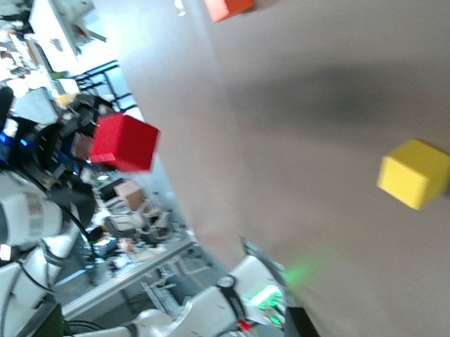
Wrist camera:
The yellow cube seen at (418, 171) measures 7.8 centimeters across.
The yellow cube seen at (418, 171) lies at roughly 38.7 centimeters from the camera.
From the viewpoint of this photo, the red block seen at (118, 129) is 39.1 centimeters away.
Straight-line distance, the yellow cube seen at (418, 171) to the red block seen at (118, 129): 31.2 centimeters.
